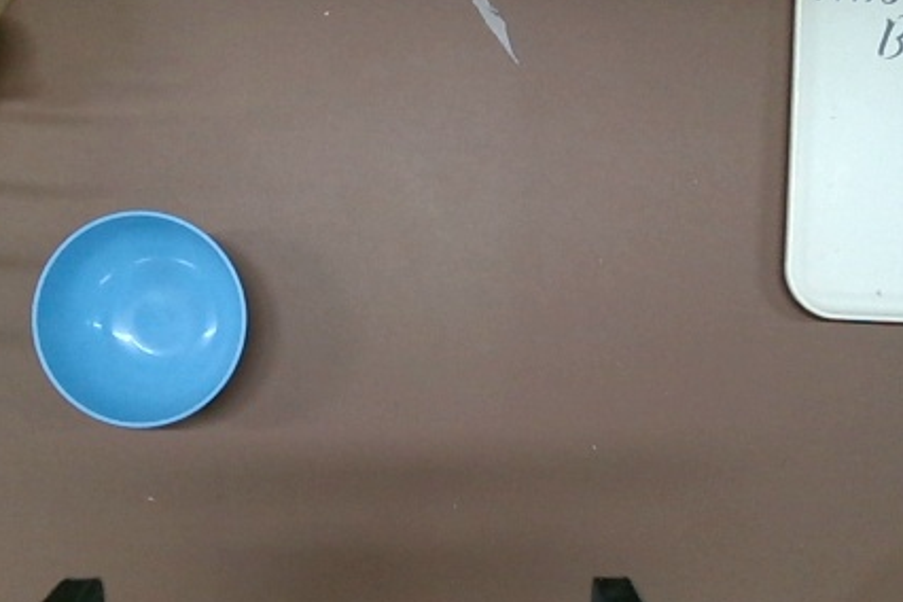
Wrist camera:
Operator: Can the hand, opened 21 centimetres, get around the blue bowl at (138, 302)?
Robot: yes
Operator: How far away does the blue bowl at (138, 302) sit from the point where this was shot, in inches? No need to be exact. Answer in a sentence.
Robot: Looking through the camera, the blue bowl at (138, 302) is about 22 inches away.
